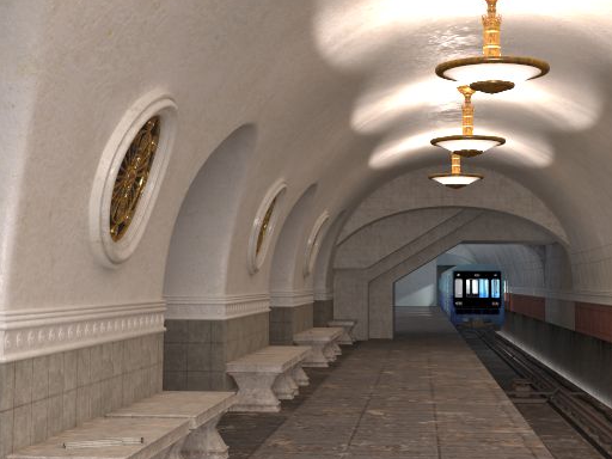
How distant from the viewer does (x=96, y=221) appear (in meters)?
6.53

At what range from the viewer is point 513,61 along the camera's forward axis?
8.84 meters

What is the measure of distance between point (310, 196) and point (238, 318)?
15.5 feet

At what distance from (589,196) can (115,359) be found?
1273 centimetres

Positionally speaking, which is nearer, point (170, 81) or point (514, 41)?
point (170, 81)

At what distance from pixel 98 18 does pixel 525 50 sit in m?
7.27

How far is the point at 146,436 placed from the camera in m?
6.05

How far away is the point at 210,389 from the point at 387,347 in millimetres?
11634

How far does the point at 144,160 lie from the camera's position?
755 centimetres

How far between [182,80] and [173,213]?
5.31 ft

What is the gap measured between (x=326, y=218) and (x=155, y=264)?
10.8m

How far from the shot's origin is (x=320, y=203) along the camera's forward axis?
1774 centimetres

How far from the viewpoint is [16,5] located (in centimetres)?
481

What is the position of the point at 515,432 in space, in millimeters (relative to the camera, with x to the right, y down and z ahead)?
(1948, 1878, 9838)

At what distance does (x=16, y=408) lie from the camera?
18.2ft

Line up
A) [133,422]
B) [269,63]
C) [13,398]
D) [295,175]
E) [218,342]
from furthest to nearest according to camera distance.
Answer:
[295,175], [218,342], [269,63], [133,422], [13,398]

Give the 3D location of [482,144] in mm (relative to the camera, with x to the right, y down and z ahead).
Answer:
(2316, -1123, 13824)

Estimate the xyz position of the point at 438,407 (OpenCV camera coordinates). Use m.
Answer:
(1.47, 1.97, 11.81)

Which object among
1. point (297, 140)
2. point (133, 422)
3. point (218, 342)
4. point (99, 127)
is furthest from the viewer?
point (297, 140)

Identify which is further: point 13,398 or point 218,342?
point 218,342

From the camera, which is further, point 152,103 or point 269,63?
point 269,63

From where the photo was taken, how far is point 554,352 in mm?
28643

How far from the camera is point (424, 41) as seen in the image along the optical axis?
36.6 feet
